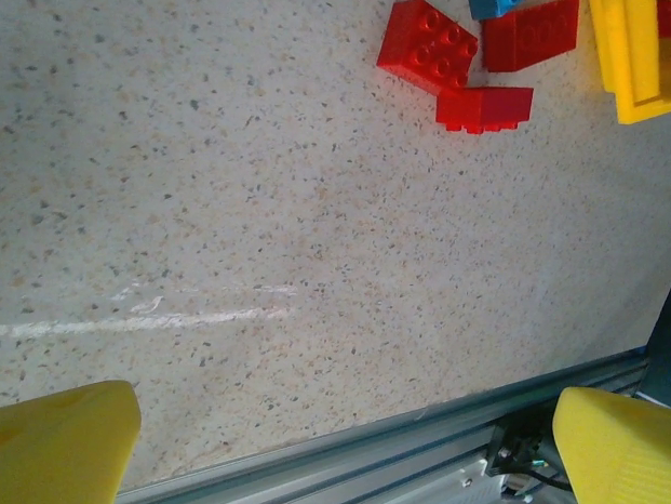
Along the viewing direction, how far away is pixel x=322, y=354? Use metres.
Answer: I'd say 0.261 m.
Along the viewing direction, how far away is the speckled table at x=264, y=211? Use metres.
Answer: I'd say 0.208 m.
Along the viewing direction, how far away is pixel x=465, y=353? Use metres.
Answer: I'd say 0.353 m.
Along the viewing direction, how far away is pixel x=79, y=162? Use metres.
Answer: I'd say 0.158 m.
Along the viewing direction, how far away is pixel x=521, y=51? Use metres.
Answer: I'd say 0.244 m.
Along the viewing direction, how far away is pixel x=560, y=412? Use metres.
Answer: I'd say 0.091 m.
